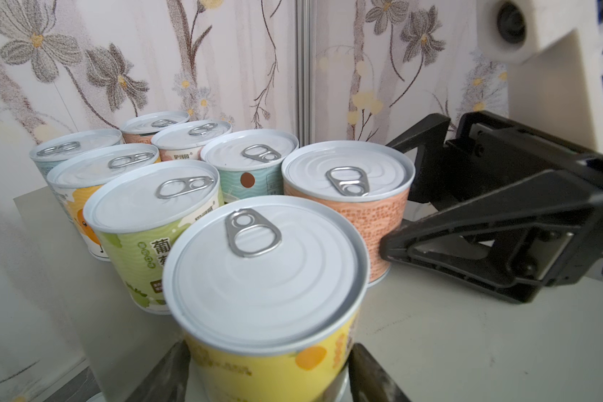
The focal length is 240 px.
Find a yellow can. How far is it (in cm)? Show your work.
Pixel: (270, 377)
Opposite edges: (172, 313), (358, 313)
Size in the image = 358 − 172 = 186 px
True size ≈ 5.4 cm
Depth = focal length × true size ÷ size in the image = 240 × 5.4 ÷ 186 = 7.0 cm
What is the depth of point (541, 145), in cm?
12.6
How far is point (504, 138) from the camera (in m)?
0.14
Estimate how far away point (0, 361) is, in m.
0.41
